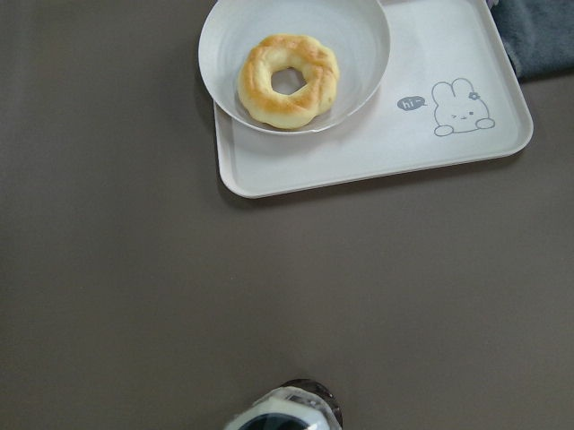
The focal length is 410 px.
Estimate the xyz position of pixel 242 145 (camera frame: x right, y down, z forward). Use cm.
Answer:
(-4.7, -7.1, 42.9)

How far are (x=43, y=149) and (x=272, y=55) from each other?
0.881ft

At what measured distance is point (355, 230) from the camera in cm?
39.1

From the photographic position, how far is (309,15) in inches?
18.12

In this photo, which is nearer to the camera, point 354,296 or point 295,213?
point 354,296

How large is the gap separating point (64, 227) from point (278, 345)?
9.74 inches

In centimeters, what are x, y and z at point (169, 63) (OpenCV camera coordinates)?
(-13.5, -17.3, 47.5)

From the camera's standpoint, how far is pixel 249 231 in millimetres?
400

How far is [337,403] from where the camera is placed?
34.5cm

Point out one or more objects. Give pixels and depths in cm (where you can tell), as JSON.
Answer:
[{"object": "tray", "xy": [377, 157], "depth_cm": 41.1}, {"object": "cap", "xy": [282, 418]}]

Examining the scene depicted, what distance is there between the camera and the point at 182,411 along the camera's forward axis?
35.4cm

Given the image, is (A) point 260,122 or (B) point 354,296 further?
(A) point 260,122

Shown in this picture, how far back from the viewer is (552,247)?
369 mm

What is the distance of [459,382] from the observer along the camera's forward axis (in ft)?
1.12

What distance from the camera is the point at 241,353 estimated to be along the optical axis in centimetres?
36.5

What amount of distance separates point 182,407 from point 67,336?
128 mm

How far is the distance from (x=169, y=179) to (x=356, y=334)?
239mm

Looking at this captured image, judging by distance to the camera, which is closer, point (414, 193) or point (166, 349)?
point (166, 349)
